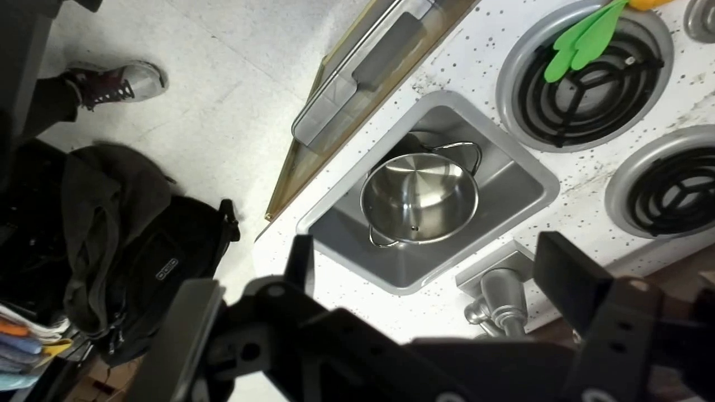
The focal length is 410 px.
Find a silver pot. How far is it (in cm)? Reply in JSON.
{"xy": [419, 198], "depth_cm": 52.6}
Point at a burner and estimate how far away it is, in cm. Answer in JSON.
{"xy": [587, 95], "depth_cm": 35.9}
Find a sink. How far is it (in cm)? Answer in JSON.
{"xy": [503, 192], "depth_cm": 48.2}
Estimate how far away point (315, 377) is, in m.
0.097
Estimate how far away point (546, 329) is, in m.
0.576
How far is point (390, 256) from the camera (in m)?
0.566
